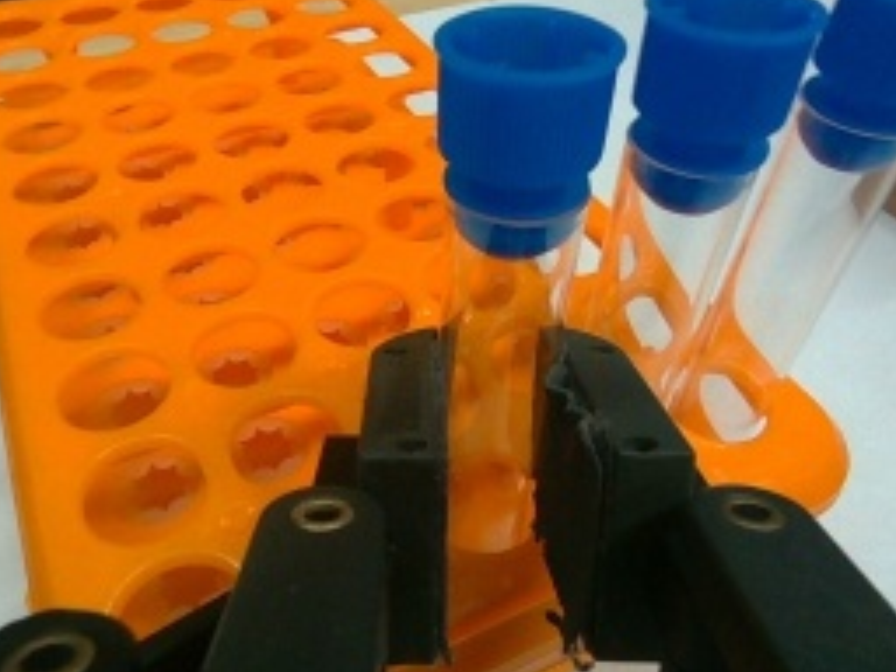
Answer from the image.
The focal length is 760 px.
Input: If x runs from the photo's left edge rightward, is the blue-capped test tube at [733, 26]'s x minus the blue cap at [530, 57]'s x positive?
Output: yes
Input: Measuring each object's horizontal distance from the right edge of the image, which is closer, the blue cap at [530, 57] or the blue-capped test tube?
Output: the blue-capped test tube
